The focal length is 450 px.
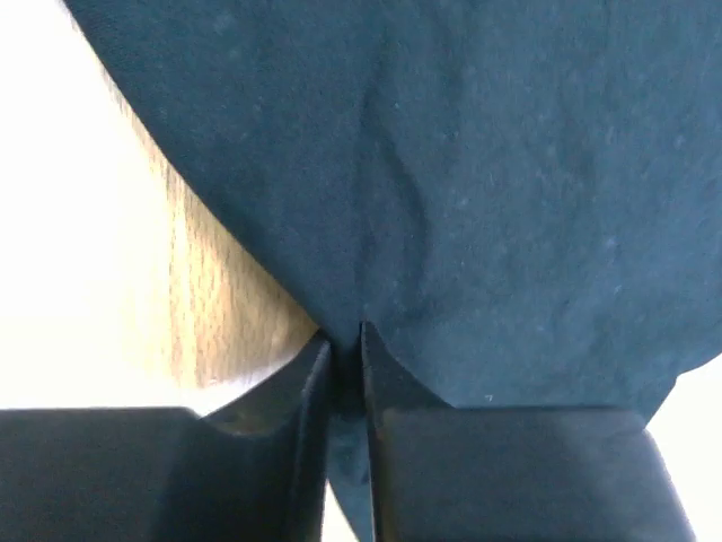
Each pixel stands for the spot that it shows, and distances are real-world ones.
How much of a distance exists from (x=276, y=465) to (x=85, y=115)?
0.312ft

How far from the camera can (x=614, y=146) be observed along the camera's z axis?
6.23 inches

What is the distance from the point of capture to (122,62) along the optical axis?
0.101 m

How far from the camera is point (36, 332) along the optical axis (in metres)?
0.116

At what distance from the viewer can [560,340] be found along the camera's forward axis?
0.180 meters

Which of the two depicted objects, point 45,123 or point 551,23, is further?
point 551,23

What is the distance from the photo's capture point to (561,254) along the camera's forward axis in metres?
0.164

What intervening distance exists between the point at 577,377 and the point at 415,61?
0.147 m

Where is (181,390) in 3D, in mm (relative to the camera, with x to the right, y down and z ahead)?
(-56, 36, 137)

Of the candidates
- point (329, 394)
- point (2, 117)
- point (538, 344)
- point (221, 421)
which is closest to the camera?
point (221, 421)

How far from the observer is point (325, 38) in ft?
0.381

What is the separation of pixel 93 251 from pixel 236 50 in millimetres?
63

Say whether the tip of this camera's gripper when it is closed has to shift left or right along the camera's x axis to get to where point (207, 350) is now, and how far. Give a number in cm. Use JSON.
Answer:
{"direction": "left", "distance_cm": 4.3}

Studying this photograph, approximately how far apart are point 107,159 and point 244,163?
3.3 cm

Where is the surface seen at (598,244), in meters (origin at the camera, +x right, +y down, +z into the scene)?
(0.091, -0.011, 0.171)

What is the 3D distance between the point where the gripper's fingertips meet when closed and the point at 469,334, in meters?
0.044

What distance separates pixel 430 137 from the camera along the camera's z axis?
0.440ft

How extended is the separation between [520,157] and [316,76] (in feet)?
0.236

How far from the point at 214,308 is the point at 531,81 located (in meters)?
0.121

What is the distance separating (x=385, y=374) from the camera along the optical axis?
0.098 meters

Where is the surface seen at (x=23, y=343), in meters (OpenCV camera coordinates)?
(-0.089, 0.018, 0.116)

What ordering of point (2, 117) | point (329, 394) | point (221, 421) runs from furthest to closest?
point (329, 394), point (2, 117), point (221, 421)

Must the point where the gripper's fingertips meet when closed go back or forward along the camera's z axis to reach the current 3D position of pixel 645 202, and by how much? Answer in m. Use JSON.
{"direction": "forward", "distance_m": 0.022}

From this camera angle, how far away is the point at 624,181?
0.540 ft

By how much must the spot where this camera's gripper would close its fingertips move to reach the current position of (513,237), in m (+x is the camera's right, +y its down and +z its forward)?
(0.058, -0.032, 0.006)
